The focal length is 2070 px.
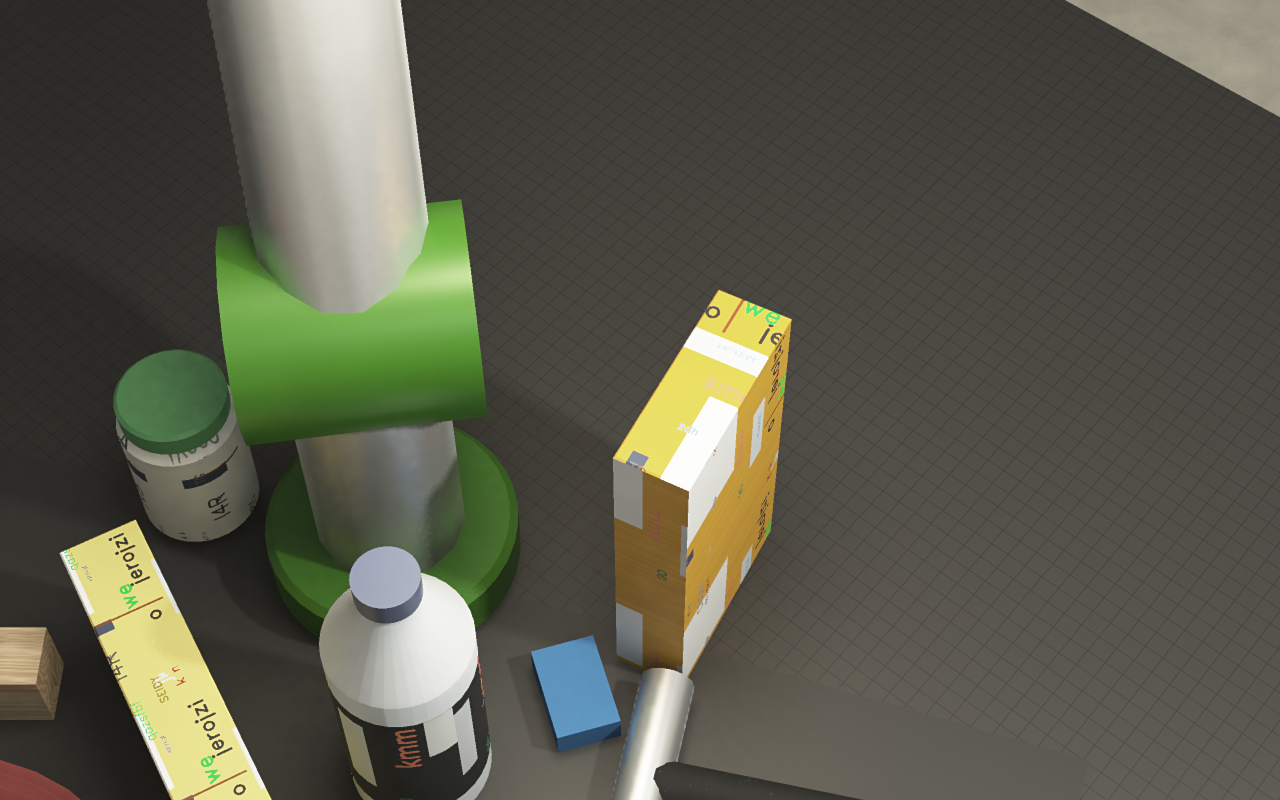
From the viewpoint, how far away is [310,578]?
1.032m

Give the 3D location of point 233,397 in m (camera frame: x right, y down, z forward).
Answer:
(-0.172, -0.001, 0.875)

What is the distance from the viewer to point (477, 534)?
1047 millimetres

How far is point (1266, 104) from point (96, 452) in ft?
4.508

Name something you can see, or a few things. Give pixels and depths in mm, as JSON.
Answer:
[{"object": "jar", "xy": [185, 445], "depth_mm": 1012}, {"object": "block", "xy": [576, 694], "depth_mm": 1016}]

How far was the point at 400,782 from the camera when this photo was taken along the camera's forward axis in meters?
0.956

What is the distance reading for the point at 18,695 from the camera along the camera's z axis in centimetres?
100.5

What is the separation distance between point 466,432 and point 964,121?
0.369 m

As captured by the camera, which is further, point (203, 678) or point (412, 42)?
point (412, 42)

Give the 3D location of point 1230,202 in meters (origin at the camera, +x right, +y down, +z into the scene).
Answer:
(0.347, -0.116, 1.219)

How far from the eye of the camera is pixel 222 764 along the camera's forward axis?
2.987 ft

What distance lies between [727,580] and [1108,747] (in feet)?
0.669

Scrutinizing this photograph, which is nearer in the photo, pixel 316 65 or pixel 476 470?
pixel 316 65

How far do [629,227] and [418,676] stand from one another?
39.6cm

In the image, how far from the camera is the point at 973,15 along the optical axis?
1307 mm

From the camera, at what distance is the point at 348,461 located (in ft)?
3.100

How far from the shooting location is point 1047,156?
4.067ft

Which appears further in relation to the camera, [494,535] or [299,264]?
[494,535]
